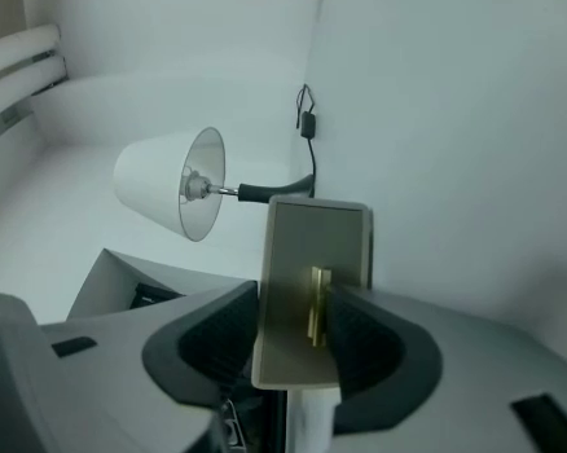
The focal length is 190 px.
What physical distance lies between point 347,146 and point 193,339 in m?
0.191

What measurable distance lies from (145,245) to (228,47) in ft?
2.911

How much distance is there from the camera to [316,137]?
1.095ft

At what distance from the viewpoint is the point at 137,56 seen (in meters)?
0.623

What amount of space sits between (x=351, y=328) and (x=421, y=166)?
0.080 m

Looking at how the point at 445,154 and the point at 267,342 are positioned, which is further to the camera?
the point at 267,342

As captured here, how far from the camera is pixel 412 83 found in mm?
74

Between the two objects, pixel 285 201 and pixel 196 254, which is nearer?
pixel 285 201

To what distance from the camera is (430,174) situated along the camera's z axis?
0.233 feet

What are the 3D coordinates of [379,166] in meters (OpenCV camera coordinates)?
(0.064, -0.038, 0.116)

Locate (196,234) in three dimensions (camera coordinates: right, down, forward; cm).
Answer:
(-16.8, 2.0, 36.5)

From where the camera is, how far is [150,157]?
0.875 ft

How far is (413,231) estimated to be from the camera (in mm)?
83

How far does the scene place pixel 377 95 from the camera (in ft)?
0.372

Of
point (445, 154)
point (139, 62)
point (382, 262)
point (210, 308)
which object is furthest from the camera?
point (139, 62)

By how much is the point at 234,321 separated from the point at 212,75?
2.994 feet

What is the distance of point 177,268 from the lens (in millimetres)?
558

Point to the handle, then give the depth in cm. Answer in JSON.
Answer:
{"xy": [317, 306], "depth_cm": 11.3}
